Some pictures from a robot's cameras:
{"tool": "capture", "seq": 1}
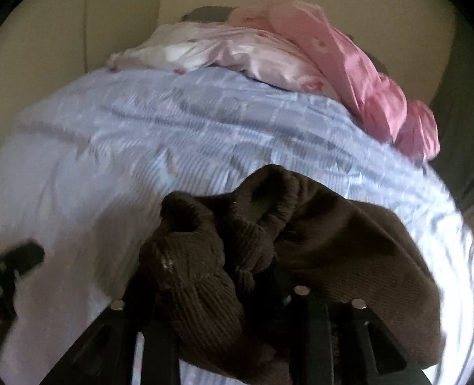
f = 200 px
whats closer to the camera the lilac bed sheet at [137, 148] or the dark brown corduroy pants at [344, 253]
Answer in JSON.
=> {"answer": "dark brown corduroy pants"}
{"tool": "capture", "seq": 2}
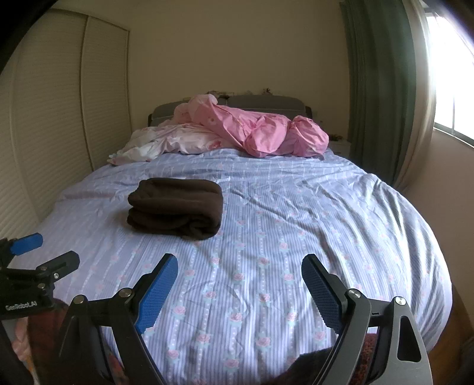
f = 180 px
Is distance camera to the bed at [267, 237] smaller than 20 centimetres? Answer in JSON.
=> {"answer": false}
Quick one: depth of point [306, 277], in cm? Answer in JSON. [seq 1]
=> {"answer_cm": 10.2}
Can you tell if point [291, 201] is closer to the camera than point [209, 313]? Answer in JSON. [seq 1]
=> {"answer": false}
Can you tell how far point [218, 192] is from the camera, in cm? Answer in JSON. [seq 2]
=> {"answer_cm": 51.6}
